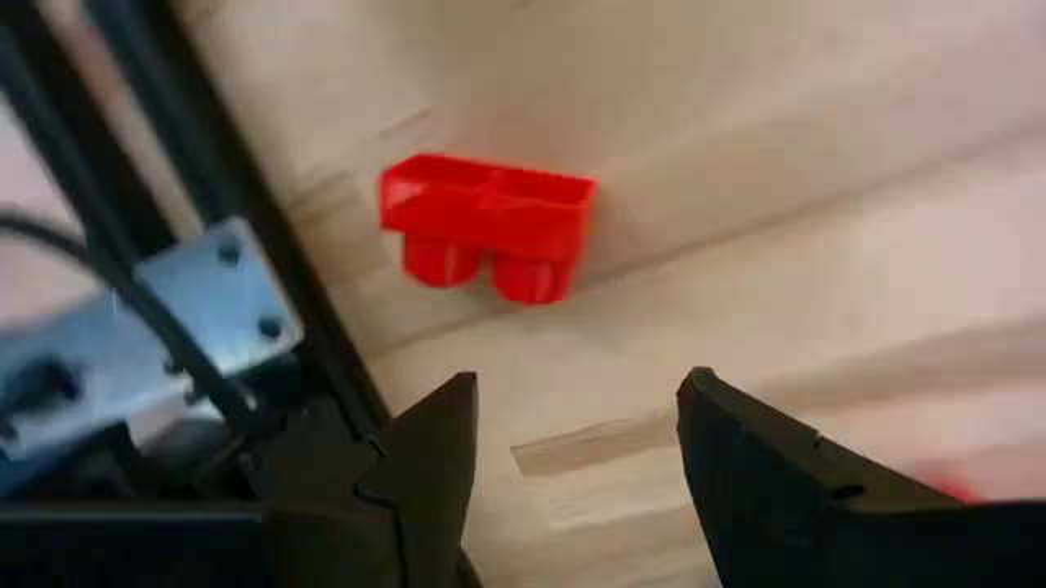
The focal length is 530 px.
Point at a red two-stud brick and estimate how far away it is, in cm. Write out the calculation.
Pixel: (487, 229)
Edges: (379, 211), (584, 245)
Size in the image = sqrt((584 - 379)^2 + (245 - 211)^2) = 208 px
Physical size: about 6.3 cm
Distance = focal length * physical size / size in the image = 530 * 6.3 / 208 = 16.1 cm
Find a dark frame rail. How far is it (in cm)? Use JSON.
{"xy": [195, 195], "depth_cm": 19.0}
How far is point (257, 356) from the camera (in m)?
0.194
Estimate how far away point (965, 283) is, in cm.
16.2
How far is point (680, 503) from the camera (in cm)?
21.0
